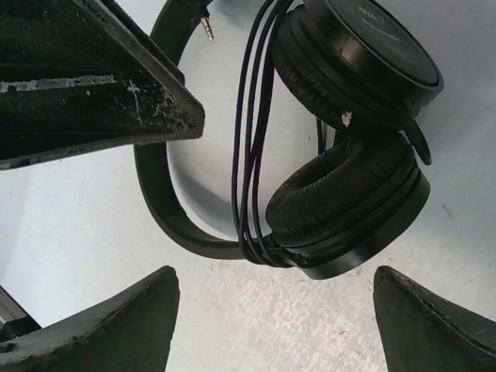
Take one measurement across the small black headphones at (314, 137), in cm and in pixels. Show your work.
True size ~ 14.2 cm
Edges: (209, 256), (408, 33)
Apparent size = sqrt((408 - 209)**2 + (256 - 33)**2) = 299 px
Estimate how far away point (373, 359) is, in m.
0.216
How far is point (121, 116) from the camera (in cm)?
13.4
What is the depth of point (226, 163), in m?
0.244
